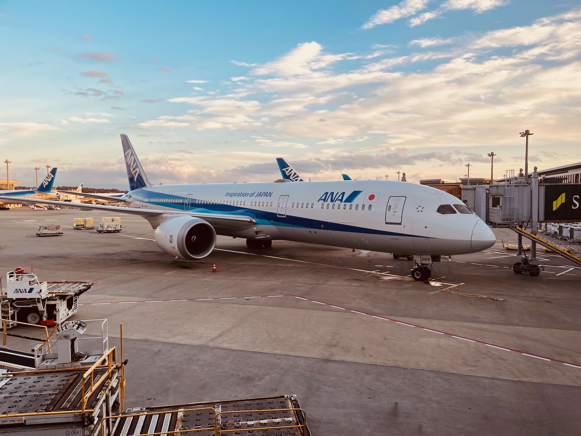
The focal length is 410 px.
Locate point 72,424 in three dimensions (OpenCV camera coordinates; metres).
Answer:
(-2.25, 2.13, 4.24)

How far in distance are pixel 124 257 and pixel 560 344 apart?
20.4m

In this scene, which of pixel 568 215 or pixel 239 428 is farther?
pixel 568 215

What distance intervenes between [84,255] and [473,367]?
21.3m

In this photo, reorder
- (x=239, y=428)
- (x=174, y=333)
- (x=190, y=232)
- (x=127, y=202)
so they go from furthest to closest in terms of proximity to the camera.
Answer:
(x=127, y=202)
(x=190, y=232)
(x=174, y=333)
(x=239, y=428)

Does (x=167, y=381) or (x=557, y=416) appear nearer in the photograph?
(x=557, y=416)

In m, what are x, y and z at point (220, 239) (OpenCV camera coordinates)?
(-5.30, 1.64, 30.97)

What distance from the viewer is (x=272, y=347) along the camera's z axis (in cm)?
915

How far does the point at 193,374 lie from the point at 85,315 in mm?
5560

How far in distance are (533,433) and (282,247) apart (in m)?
20.6

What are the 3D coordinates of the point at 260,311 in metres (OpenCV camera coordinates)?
(-0.87, 2.72, 11.91)

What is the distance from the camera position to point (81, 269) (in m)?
19.0

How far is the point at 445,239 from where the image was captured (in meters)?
14.6

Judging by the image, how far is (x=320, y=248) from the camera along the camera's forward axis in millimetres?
25797

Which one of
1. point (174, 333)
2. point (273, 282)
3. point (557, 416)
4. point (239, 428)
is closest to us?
point (239, 428)

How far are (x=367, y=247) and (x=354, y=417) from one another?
11.1 meters

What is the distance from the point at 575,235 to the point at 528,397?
23.4 meters

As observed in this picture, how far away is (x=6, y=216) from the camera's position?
61.0 m

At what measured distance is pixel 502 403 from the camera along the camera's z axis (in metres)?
6.76

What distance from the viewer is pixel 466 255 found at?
917 inches

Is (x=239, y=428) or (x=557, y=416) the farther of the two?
(x=557, y=416)

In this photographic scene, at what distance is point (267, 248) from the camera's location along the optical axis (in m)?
25.2

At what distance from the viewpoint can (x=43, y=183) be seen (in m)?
72.3
